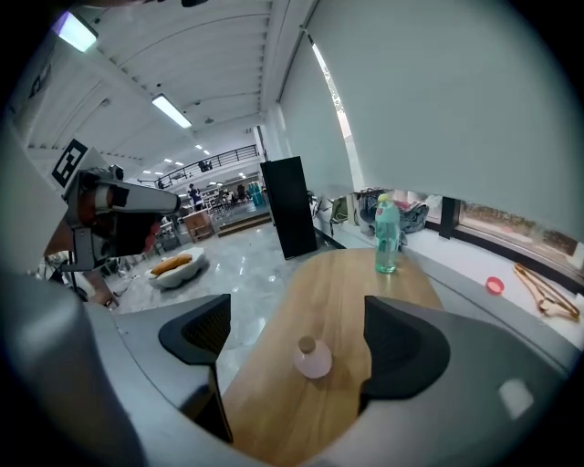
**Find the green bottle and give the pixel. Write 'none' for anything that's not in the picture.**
column 386, row 235

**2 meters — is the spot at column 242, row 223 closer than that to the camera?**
no

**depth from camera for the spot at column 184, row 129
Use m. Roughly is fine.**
2.2 meters

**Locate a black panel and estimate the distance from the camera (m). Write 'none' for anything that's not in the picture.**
column 289, row 206, 1.4 meters

